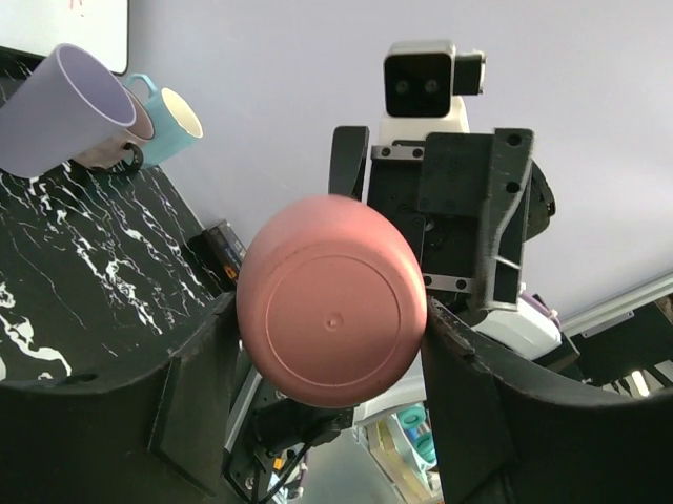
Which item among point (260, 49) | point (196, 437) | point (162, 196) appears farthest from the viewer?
point (260, 49)

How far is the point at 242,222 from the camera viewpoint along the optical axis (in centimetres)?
81.2

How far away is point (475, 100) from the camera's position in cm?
71.3

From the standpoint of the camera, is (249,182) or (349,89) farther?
(249,182)

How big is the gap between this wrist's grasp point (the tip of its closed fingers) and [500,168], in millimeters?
127

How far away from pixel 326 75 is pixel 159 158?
320mm

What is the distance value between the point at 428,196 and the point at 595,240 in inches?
27.40

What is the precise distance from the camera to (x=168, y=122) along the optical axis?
1.846ft

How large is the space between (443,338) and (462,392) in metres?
0.02

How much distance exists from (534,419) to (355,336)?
5.8 cm

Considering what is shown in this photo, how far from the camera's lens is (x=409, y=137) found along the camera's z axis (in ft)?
0.88

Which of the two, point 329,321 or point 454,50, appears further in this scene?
point 454,50

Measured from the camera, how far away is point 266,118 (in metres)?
0.75

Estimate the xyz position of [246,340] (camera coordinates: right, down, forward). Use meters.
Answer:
(-0.026, 0.024, 0.117)

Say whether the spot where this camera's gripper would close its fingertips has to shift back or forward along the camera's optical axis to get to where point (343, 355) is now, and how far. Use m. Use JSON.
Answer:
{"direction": "back", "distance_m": 0.033}

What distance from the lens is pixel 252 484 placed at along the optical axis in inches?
19.40

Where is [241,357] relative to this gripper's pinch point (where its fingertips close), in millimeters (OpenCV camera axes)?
(-148, 139, 486)

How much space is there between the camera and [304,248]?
111 mm

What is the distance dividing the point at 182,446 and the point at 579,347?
104.1 centimetres

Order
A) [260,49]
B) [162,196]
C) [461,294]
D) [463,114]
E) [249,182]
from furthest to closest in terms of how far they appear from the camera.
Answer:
[249,182] > [260,49] > [162,196] > [463,114] > [461,294]

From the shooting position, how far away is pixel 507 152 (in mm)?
219

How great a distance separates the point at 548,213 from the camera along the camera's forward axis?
0.31 meters

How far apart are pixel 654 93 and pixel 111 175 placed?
2.871 ft

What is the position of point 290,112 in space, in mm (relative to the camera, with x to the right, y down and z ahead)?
(-86, -260, 742)

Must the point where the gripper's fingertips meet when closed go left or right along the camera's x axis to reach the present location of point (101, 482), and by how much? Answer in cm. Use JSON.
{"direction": "left", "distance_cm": 3.4}

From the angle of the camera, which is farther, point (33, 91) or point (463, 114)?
point (33, 91)

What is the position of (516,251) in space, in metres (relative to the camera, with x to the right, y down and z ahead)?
(0.097, -0.002, 0.221)
